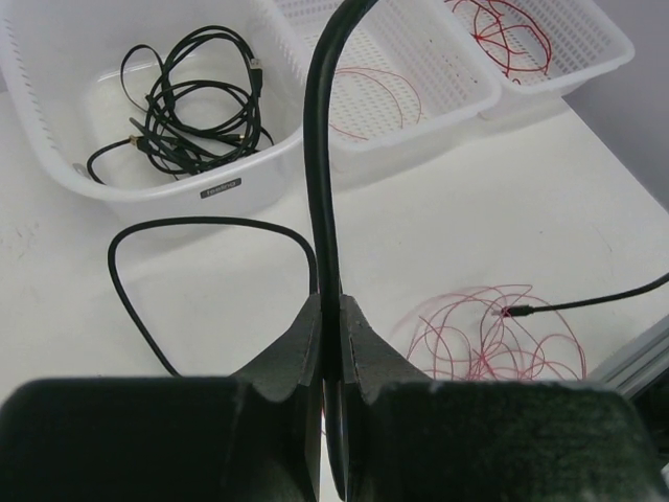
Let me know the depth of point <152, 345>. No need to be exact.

0.45 metres or so.

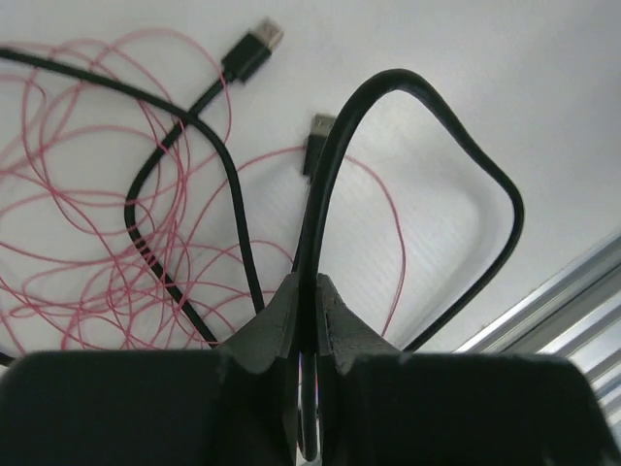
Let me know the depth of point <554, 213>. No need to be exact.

0.26 metres or so.

